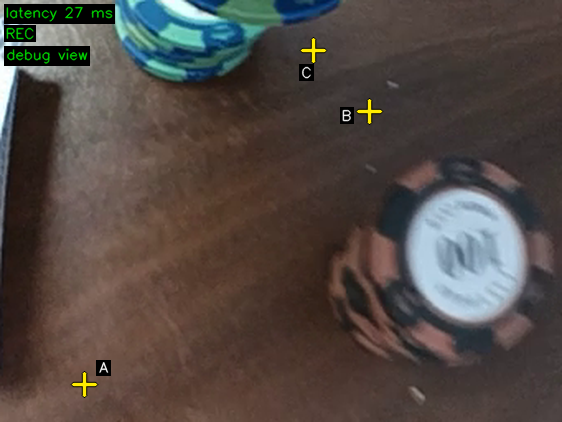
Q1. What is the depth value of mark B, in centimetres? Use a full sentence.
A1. Mark B has a depth from the camera of 15.2 cm.

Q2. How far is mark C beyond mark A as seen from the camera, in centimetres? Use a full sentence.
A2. Seen from the camera, mark C lies further off than mark A by about 2.5 cm.

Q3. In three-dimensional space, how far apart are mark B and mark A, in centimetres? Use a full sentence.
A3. Mark A lies at a distance from mark B of about 10.5 cm.

